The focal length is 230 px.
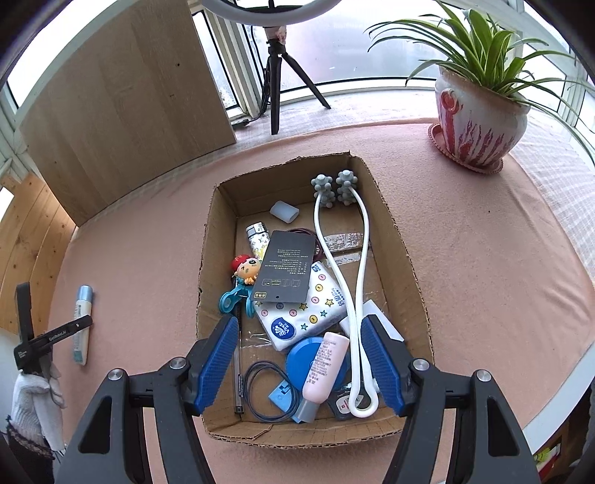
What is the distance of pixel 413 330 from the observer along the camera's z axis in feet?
0.504

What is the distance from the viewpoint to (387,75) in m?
0.429

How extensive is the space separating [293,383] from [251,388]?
47 mm

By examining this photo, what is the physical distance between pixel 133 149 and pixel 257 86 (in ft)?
0.992

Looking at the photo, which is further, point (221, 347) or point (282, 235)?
point (282, 235)

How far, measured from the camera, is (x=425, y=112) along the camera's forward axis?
0.370m

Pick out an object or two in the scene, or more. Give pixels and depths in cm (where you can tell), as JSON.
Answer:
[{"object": "cardboard box", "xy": [208, 268], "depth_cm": 19.9}, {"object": "tissue pack", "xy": [305, 312], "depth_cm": 18.4}, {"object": "pink tube", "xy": [323, 368], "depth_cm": 14.8}, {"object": "potted plant", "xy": [479, 119]}, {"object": "ring-light tripod", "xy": [277, 82]}, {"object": "black card", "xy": [284, 271], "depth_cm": 20.5}]

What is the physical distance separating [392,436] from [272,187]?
28.8cm

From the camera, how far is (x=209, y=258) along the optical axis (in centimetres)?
20.4

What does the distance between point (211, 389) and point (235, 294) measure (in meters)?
0.147

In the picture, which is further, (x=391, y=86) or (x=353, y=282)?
(x=391, y=86)

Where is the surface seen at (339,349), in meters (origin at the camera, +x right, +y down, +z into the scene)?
(0.030, 0.065, 0.154)

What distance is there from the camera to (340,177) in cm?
23.0

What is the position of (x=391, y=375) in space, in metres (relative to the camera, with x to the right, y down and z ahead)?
(0.033, 0.042, 0.069)

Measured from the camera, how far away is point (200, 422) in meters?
0.177

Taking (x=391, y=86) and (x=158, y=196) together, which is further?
(x=391, y=86)

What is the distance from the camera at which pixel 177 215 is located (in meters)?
0.330

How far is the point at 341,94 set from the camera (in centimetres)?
44.8
